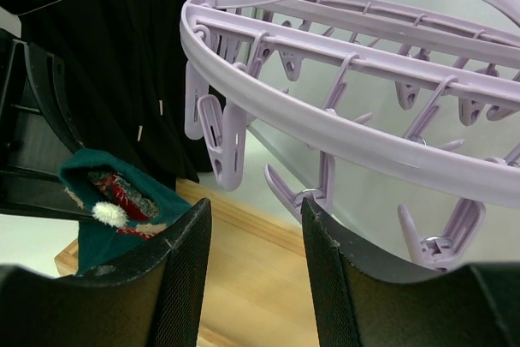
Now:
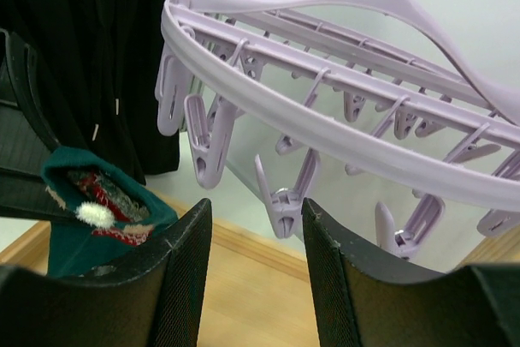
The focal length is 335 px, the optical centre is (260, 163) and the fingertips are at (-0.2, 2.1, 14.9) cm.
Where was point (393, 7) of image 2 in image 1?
out of view
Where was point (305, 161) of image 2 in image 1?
[321, 162]
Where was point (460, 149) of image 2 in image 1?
out of view
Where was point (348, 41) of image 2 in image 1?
[403, 19]
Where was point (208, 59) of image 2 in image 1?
[212, 60]
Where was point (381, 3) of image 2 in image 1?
out of view
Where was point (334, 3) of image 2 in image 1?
out of view
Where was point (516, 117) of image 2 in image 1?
out of view
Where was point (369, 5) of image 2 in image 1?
out of view
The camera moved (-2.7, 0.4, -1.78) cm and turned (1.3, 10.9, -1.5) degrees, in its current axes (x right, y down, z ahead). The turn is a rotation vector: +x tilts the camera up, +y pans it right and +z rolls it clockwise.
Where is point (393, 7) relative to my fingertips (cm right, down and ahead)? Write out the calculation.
Match in image 1: out of view, so can't triangulate
Depth ≈ 25.9 cm
Right of the camera ≈ 10.4 cm
Down from the camera ≈ -12.2 cm
Offset = (right, down, depth) − fingertips = (10.4, -12.2, 25.9) − (-0.2, 2.1, 14.9) = (10.6, -14.3, 11.0) cm
Between the fingers? no
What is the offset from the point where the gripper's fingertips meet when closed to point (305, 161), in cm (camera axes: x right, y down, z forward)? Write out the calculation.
Match in image 1: (321, 162)
Lens distortion: small
Corrected for the turn = (321, 162) rotated by (-1.3, -10.9, 1.5) degrees = (257, 170)
Disparity in x = 257 − 305 = -48 px
Pixels from centre = 257 − 260 = -3 px
Depth = (focal length × move right − pixels from centre × move ahead) / disparity = (335 × (-2.7) − (-3) × (-1.78)) / (-48) = (-904.5 − 5.34) / (-48) = -909.84 / (-48) = 19.0 cm
Right of the camera = (x − centre x) × depth / focal length = (305 − 260) × 19.0 / 335 = 2.6 cm
Down from the camera = (y − centre y) × depth / focal length = (161 − 163) × 19.0 / 335 = -0.1 cm
Offset = (right, down, depth) − fingertips = (2.6, -0.1, 19.0) − (-0.2, 2.1, 14.9) = (2.8, -2.2, 4.1) cm
Between the fingers? no
